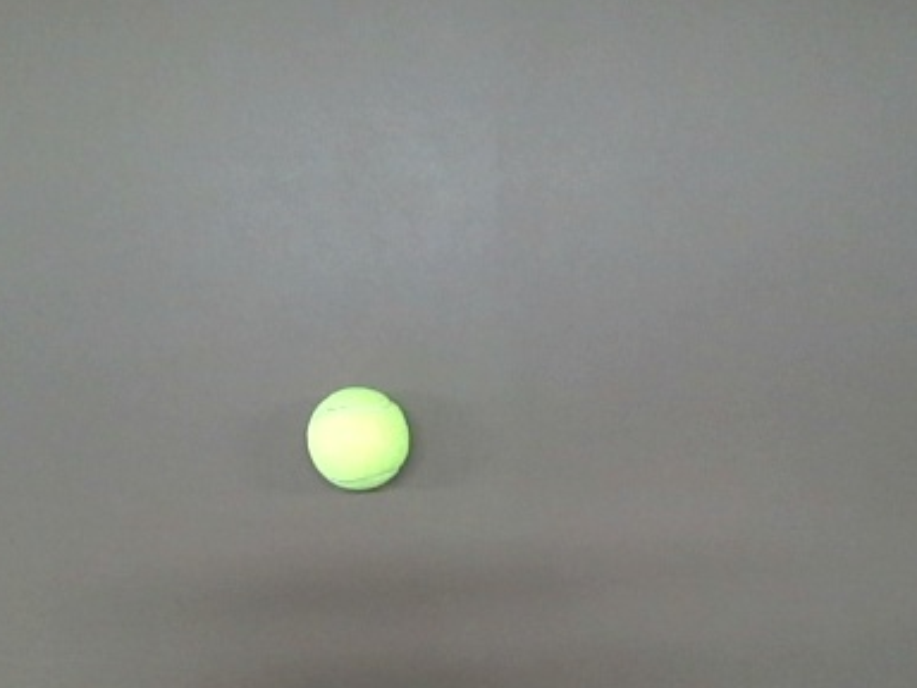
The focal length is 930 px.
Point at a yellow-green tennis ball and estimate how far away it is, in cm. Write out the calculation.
Location: (357, 438)
Endpoints: (321, 402), (393, 475)
Size in the image = sqrt((393 - 321)^2 + (475 - 402)^2) = 103 px
Physical size: about 6.6 cm
Depth = focal length * physical size / size in the image = 930 * 6.6 / 103 = 59.6 cm
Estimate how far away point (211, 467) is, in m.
0.633
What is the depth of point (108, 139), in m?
0.604
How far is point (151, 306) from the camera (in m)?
0.619
